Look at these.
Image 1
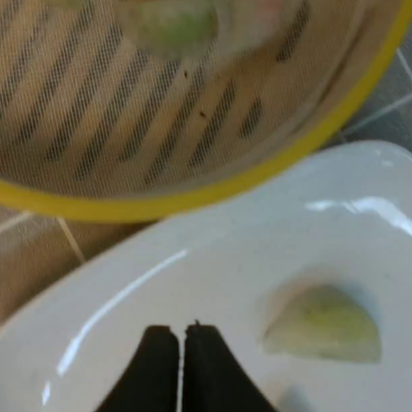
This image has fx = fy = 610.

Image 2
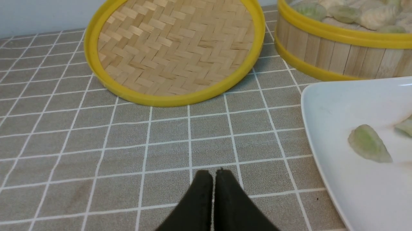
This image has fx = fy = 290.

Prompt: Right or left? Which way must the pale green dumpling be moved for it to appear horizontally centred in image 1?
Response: left

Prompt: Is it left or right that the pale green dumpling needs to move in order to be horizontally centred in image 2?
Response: left

